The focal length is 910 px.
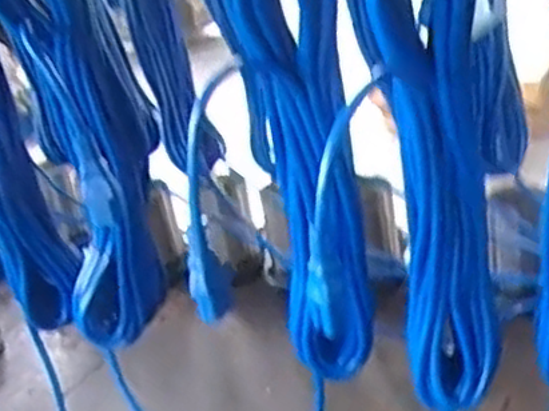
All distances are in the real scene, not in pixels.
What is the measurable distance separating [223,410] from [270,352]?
4.15 inches

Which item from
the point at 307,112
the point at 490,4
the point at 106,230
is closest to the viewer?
the point at 307,112

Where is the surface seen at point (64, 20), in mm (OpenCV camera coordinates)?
(-155, -138, 702)

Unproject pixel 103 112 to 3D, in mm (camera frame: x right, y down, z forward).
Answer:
(-136, -74, 749)

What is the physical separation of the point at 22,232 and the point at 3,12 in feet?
0.785

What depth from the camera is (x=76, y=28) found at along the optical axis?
71.7 centimetres

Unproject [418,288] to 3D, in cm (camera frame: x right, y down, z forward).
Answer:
(10.0, 5.8, 62.0)

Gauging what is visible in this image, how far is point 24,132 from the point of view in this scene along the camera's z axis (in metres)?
0.810

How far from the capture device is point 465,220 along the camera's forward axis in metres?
0.596

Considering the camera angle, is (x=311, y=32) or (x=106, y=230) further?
(x=106, y=230)

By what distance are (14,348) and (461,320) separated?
106.5cm

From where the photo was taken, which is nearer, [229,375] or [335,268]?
[335,268]

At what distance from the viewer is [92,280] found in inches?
30.85

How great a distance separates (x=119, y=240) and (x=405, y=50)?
1.106 feet

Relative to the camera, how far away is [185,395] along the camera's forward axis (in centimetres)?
129.4

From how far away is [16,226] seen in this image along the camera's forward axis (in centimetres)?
84.5

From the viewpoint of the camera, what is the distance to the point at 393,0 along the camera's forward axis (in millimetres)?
502

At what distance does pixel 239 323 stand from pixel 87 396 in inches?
9.26

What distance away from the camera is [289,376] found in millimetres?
1280

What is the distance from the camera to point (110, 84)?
75.6 cm

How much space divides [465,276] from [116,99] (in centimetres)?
33.2

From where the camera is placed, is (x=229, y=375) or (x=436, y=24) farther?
(x=229, y=375)

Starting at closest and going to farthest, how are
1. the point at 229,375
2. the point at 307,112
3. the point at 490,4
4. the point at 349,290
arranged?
the point at 307,112, the point at 349,290, the point at 490,4, the point at 229,375
